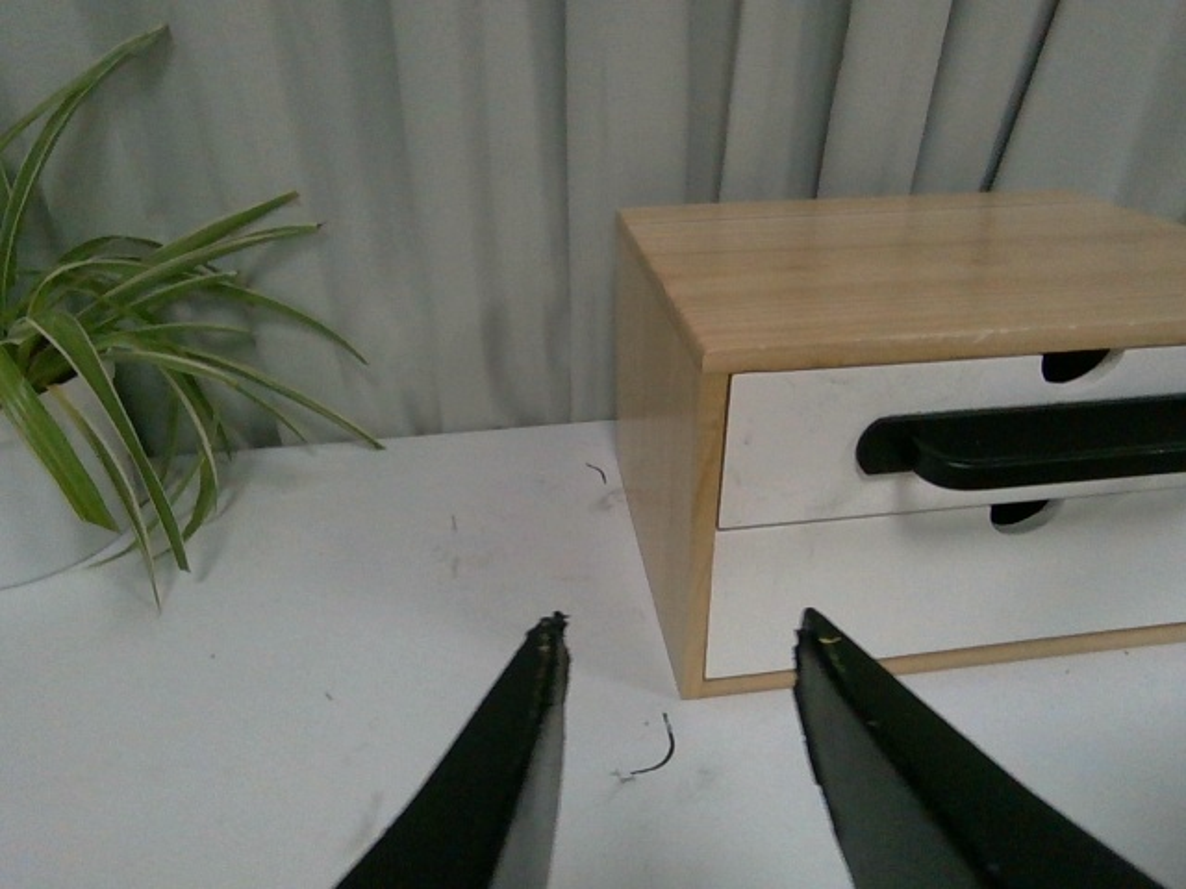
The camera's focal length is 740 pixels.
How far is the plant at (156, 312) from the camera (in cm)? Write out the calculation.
Actual size ≈ 21.7 cm
Opposite edges: (10, 419), (275, 226)
Apparent size = √((275 − 10)² + (419 − 226)²) = 328 px
Depth = focal length × actual size ÷ apparent size = 740 × 21.7 ÷ 328 = 49.0 cm
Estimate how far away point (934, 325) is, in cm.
31.7
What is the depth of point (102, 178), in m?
0.509
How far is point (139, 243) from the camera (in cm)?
52.9
